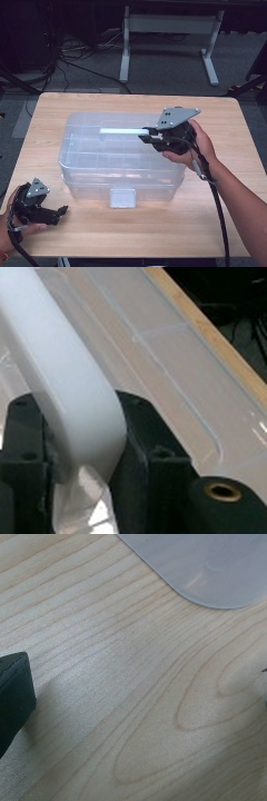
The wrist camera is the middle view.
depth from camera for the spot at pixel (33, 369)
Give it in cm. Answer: Around 9.1 centimeters.
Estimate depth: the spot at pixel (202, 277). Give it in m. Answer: 1.654 meters from the camera.
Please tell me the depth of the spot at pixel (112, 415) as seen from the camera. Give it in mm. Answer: 91 millimeters.
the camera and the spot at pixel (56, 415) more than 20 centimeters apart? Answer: No
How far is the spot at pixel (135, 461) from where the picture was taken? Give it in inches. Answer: 3.4 inches or so.
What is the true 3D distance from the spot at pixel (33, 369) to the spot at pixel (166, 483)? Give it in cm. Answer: Approximately 3.7 centimeters.
